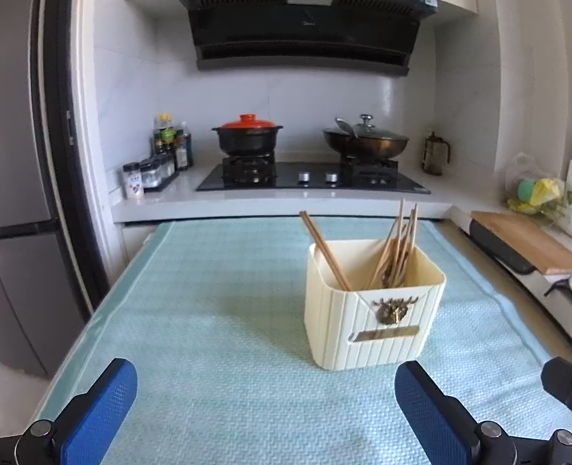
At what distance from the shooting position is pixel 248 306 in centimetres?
49.9

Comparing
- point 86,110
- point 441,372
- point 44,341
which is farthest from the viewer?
point 44,341

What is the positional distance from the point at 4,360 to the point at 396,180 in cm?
205.7

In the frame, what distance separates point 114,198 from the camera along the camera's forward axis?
84.1 centimetres

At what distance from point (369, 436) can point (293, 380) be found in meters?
0.124

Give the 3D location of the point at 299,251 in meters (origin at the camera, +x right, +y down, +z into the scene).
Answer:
(0.029, 0.042, 0.687)

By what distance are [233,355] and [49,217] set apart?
790 mm

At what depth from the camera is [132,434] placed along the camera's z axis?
10.32 inches

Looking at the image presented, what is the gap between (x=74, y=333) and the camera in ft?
3.029

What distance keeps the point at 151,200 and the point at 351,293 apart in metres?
0.747

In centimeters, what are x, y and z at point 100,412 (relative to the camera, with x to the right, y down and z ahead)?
(-5.6, 5.3, 7.0)

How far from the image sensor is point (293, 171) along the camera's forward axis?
1167 mm

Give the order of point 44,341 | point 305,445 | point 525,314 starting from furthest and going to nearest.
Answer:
point 44,341, point 525,314, point 305,445

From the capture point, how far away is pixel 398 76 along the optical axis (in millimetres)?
1249

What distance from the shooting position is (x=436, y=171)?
128.8 centimetres

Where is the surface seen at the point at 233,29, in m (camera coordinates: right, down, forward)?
(-0.184, -0.798, 1.004)

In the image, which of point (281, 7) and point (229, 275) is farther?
point (281, 7)

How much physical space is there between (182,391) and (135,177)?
728 mm

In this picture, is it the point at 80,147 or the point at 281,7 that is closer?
the point at 80,147

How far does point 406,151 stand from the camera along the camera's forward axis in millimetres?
1378

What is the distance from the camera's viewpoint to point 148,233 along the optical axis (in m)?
0.878

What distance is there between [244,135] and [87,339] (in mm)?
807

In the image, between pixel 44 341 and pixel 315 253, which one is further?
pixel 44 341
